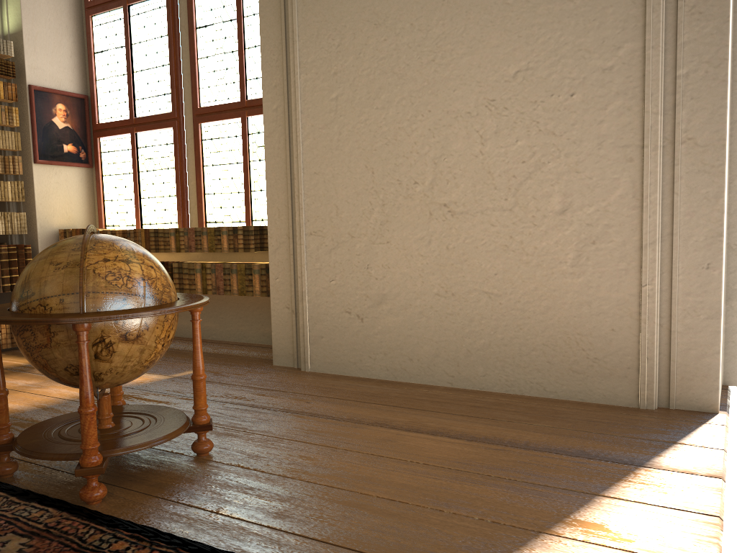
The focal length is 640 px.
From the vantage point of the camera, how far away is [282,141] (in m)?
6.25

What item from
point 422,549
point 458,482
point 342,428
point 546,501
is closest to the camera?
point 422,549

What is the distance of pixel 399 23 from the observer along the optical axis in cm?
542

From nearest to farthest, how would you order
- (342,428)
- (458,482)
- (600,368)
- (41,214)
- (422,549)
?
(422,549)
(458,482)
(342,428)
(600,368)
(41,214)

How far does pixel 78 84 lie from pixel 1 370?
6440mm

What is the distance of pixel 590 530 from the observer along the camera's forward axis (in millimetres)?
2889

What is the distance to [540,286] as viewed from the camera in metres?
5.03

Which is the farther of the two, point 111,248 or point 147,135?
point 147,135

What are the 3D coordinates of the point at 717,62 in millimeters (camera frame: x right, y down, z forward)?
(2387, -1550, 4360)

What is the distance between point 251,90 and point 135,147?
2027 mm

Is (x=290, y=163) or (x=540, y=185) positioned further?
(x=290, y=163)

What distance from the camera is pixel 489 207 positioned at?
5.17m

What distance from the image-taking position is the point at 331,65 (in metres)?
5.79

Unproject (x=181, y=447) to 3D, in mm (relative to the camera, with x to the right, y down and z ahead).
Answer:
(-1211, 1025, 4136)

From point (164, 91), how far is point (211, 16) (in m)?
1.17

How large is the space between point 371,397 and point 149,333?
2.20 m

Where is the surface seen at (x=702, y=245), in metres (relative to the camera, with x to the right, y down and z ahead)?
(2.36, -0.31, 4.51)

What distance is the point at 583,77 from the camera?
4718 millimetres

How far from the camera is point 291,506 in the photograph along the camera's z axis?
320 cm

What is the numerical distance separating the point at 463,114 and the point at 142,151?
504cm

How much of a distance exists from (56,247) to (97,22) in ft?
21.4

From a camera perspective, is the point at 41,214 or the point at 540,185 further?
the point at 41,214

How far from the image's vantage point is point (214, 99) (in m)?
7.79
